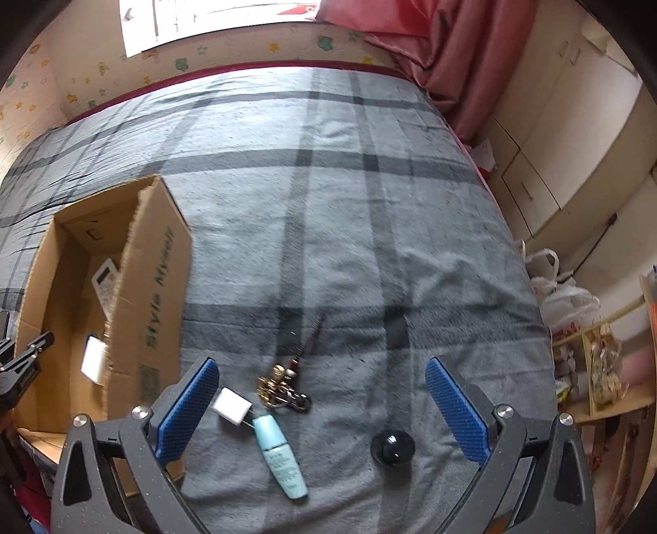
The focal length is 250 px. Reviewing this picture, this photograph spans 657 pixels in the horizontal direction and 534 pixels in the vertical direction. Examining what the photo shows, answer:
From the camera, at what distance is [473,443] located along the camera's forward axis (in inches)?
2.43

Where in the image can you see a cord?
(283, 388)

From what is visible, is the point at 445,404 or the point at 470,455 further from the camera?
the point at 445,404

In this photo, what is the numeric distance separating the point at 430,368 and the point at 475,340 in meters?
0.204

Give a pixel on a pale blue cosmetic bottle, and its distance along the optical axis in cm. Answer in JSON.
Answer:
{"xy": [280, 460], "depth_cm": 18.5}

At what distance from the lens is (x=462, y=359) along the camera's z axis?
0.816 ft

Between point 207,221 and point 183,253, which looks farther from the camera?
point 207,221

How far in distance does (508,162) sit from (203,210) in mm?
1262

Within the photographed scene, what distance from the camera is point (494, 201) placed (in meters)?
0.389

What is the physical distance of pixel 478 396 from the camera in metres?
0.074

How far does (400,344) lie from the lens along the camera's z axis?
0.849 ft

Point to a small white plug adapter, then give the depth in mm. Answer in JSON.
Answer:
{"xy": [231, 406], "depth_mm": 207}

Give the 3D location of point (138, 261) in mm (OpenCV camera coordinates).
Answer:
(-159, -20, 174)

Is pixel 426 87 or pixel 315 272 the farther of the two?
pixel 426 87

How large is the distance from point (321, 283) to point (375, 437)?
0.579 feet

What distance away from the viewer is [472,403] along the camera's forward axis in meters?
0.071

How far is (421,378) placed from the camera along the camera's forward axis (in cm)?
24.2

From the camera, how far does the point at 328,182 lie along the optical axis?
14.64 inches

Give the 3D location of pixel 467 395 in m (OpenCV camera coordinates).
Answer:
(0.052, 0.041, 0.076)

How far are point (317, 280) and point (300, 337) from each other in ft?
0.227
